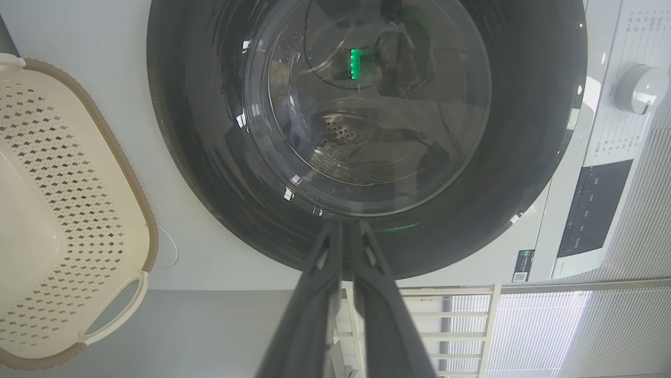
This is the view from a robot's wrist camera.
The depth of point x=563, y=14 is 26.7 cm.
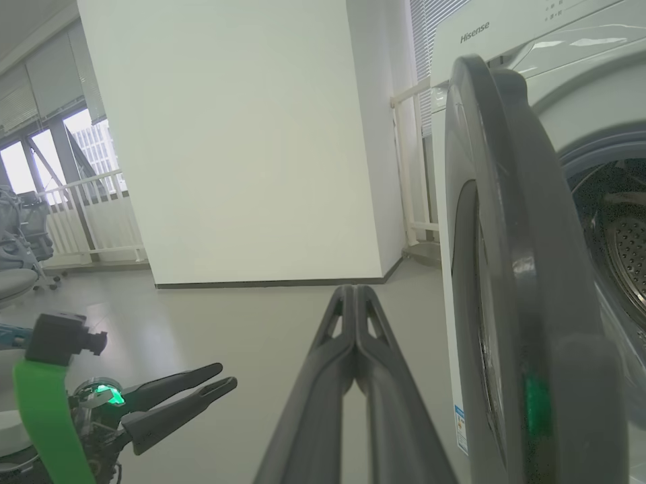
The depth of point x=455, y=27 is 50.3 cm.
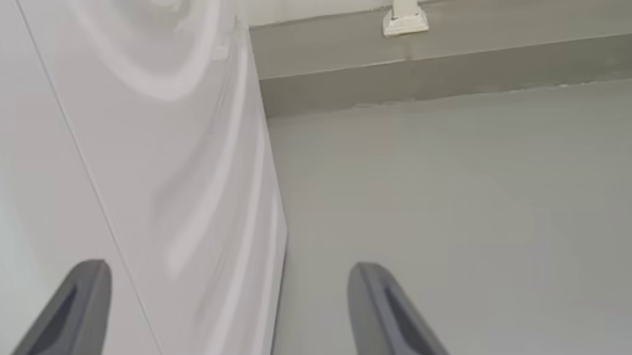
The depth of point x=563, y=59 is 102.0 cm.
